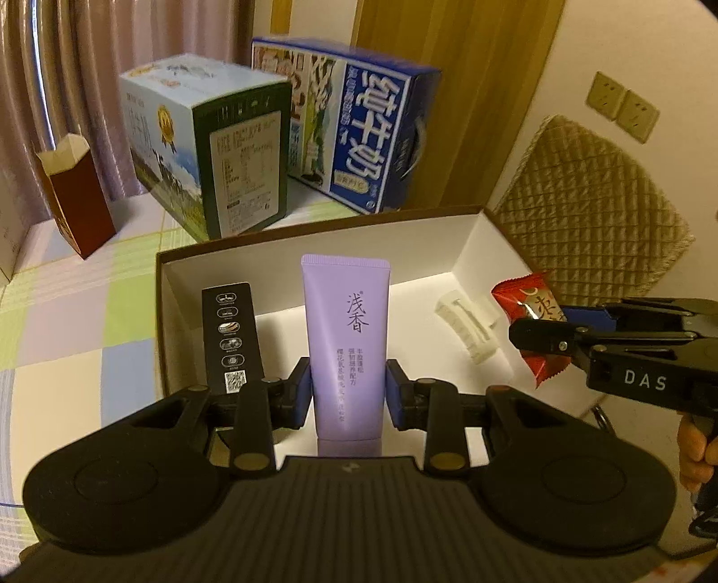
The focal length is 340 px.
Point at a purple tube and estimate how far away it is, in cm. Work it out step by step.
Pixel: (345, 290)
Edges: (337, 440), (346, 257)
Span in pixels = sqrt((346 - 337)^2 + (440 - 257)^2) = 183 px
Physical span ≈ 8.2 cm
Distance = focal length * physical span / span in pixels = 340 * 8.2 / 183 = 15.2 cm
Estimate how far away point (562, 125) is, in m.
0.56
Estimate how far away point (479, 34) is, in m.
0.47
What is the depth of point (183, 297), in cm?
28.4
